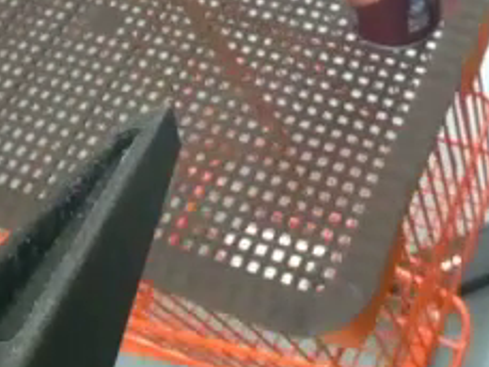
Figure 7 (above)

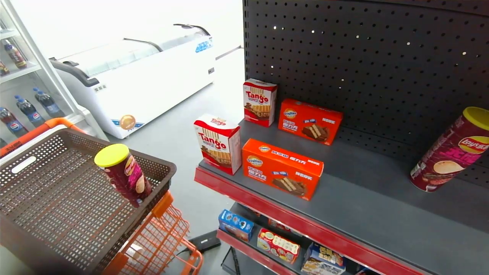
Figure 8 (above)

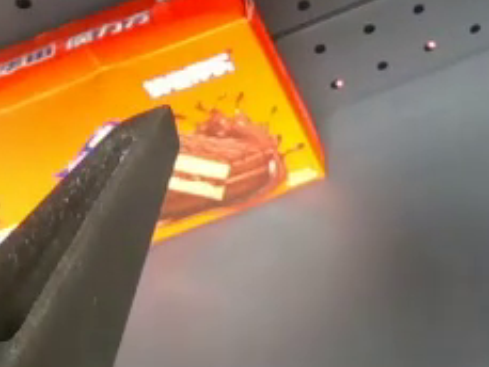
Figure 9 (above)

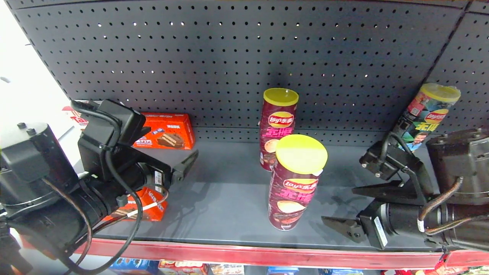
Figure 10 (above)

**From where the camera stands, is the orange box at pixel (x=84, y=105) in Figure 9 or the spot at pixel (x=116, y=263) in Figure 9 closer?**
Closer: the spot at pixel (x=116, y=263) in Figure 9

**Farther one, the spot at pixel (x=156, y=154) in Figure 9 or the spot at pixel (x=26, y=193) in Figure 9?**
The spot at pixel (x=26, y=193) in Figure 9 is more distant.

